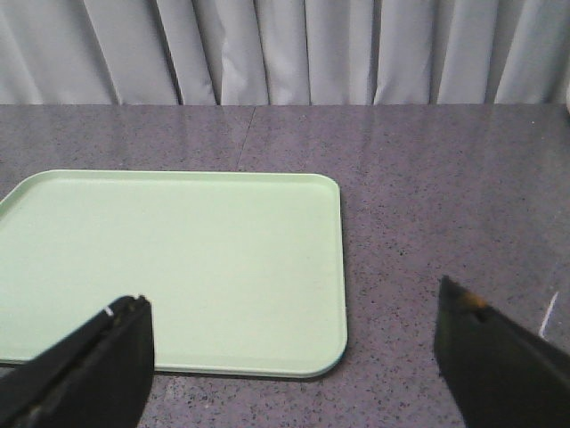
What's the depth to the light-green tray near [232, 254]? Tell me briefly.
Depth: 422 mm.
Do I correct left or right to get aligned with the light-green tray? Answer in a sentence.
Pretty sure it's left.
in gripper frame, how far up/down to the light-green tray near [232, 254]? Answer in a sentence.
It's 123 mm down.
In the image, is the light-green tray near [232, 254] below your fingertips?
No.
